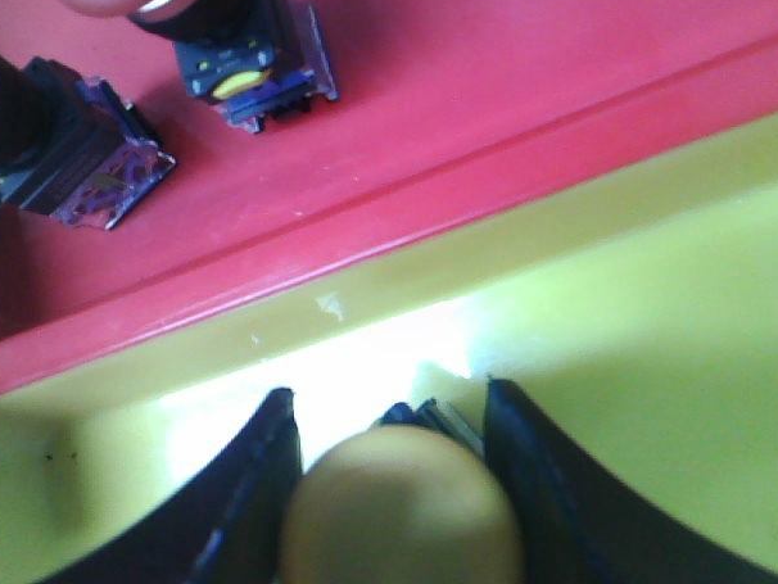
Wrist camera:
**Please give the horizontal and the vertical move that line up the jaws with the red tray at pixel [498, 86]. [mm]**
right 27, then up 54

**Forward distance along the gripper's pointing direction, fingertips to the red tray at pixel [498, 86] (mm)? Number only.**
84

